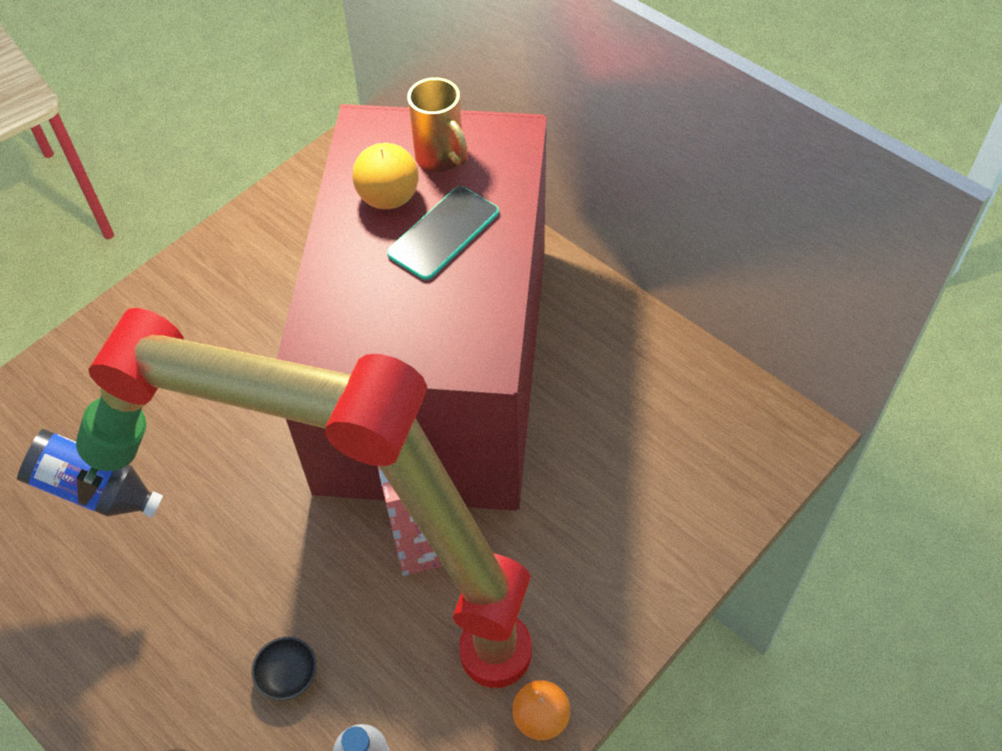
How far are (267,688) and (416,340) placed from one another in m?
0.475

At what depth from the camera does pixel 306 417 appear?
1024 mm

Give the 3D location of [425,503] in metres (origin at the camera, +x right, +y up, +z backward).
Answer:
(-0.072, -0.123, -1.078)

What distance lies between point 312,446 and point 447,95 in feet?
1.598

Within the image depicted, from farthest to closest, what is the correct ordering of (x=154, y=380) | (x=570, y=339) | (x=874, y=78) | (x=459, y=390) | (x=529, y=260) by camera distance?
(x=874, y=78)
(x=570, y=339)
(x=529, y=260)
(x=459, y=390)
(x=154, y=380)

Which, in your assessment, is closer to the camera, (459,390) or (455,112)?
(459,390)

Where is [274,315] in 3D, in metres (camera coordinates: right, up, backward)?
(-0.349, 0.093, -1.739)

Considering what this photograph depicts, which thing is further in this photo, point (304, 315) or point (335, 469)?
point (335, 469)

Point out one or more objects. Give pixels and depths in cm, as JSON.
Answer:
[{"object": "phone", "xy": [442, 233], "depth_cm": 142.8}, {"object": "bowl", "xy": [284, 668], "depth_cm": 142.1}]

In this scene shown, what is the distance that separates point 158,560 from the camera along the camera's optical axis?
1.512 metres

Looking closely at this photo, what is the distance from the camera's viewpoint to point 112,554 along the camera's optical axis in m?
1.519

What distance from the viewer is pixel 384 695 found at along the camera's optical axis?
1403mm

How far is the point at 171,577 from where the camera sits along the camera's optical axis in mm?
1498

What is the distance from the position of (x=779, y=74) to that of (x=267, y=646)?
2.485 m

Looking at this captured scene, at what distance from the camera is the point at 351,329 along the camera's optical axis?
135.7 cm

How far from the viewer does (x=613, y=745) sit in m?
2.218

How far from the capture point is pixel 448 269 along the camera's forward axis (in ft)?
4.611

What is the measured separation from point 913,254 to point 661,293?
0.476 m
